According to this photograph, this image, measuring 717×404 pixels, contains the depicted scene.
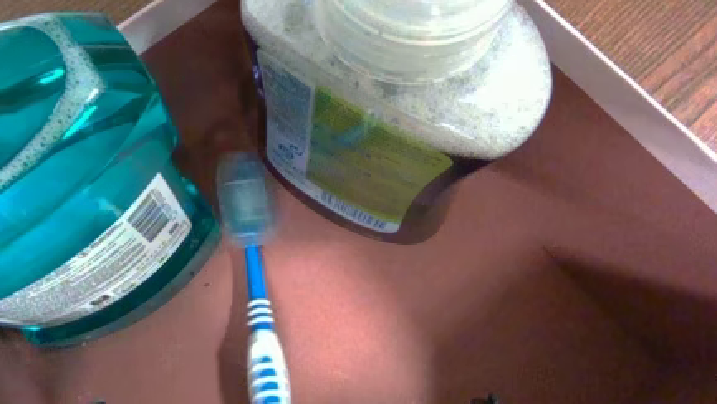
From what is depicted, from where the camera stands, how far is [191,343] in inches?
7.93

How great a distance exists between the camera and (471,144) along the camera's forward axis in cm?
13.4

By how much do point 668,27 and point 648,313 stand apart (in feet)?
0.47

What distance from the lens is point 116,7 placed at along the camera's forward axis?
9.58 inches

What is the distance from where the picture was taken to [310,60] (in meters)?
0.13

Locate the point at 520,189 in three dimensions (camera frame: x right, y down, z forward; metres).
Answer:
(0.063, -0.004, 0.221)

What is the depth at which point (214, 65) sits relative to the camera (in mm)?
183

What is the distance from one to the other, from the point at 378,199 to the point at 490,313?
0.08m

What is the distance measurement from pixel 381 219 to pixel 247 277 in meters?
0.06

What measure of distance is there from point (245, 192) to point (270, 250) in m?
0.03

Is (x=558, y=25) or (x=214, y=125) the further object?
(x=214, y=125)

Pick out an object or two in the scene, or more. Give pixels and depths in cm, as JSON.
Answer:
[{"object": "reddish-brown floor", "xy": [507, 322], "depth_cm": 22.0}, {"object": "teal mouthwash bottle", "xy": [45, 189], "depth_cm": 8.7}, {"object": "white cap", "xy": [418, 4], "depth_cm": 10.8}, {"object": "blue toothbrush", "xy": [262, 338], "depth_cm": 19.5}]

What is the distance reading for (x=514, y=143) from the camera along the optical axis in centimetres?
13.6

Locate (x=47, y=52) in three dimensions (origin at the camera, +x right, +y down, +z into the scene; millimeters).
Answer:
(-52, -25, 86)

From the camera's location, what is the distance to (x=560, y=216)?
0.690 ft

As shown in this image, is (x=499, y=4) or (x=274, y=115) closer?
(x=499, y=4)

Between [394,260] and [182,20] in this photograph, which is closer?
[182,20]

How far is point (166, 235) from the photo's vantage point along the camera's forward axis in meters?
0.15
